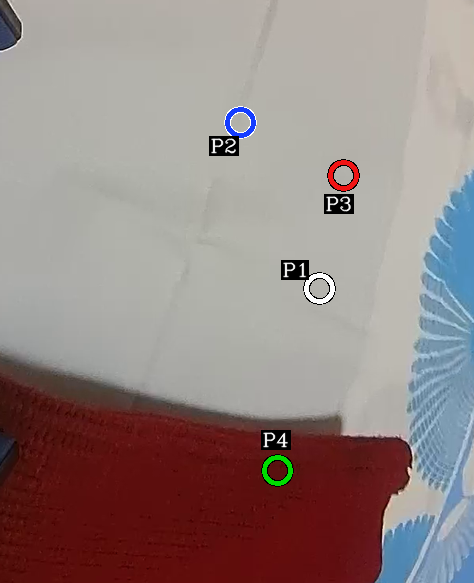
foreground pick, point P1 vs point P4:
point P4
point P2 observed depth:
27.7 cm
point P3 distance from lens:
33.5 cm
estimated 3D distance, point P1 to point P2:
10.6 cm
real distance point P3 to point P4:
17.0 cm
